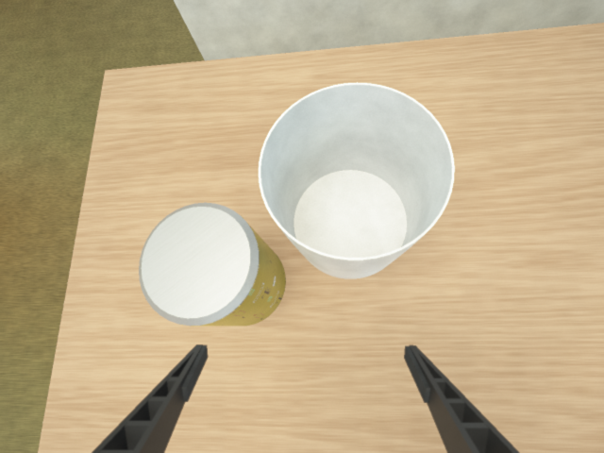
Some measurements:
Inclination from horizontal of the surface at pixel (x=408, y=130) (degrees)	88
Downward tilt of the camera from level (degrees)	73
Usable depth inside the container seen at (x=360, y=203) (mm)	111
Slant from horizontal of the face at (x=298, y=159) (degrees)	87
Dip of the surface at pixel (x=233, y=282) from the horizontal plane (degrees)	0
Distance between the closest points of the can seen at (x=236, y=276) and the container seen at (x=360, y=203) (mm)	15
